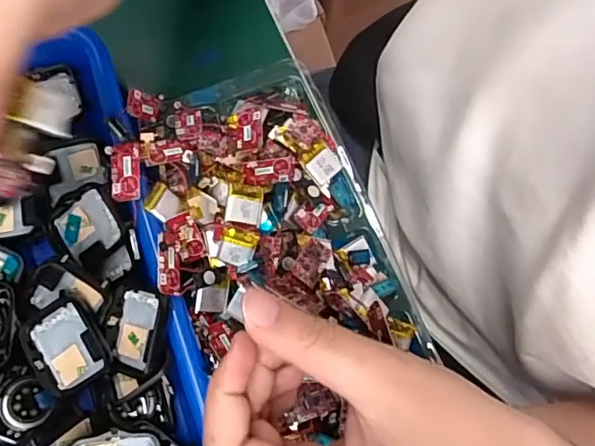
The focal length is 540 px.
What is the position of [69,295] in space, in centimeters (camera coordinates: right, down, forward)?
(-11.0, 3.5, 25.4)

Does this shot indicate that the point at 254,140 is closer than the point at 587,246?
No

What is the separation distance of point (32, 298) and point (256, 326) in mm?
147

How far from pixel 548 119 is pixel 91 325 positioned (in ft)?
0.737

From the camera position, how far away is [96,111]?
0.294 m

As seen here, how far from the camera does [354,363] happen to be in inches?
6.75

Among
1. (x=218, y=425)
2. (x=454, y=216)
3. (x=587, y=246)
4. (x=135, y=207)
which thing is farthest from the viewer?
(x=454, y=216)

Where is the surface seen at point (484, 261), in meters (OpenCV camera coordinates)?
(0.112, 0.023, 0.332)

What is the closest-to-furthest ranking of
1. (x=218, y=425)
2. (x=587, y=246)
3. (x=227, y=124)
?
(x=218, y=425)
(x=587, y=246)
(x=227, y=124)

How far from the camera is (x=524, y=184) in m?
0.263

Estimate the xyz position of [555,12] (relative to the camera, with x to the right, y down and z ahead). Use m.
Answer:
(0.099, -0.081, 0.215)

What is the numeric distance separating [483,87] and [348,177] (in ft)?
0.272

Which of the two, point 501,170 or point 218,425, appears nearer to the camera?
point 218,425

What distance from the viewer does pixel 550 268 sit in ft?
0.831

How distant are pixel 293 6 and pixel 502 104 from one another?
0.612 m

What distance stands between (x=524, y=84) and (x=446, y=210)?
0.106 m

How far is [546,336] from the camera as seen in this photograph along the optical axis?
0.893 ft

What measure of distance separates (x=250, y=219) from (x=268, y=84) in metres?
0.087

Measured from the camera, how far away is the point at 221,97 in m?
0.312

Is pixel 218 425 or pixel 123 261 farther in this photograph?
pixel 123 261

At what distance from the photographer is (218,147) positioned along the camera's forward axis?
0.288m

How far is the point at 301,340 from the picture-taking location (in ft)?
0.557

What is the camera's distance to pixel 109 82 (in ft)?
0.958
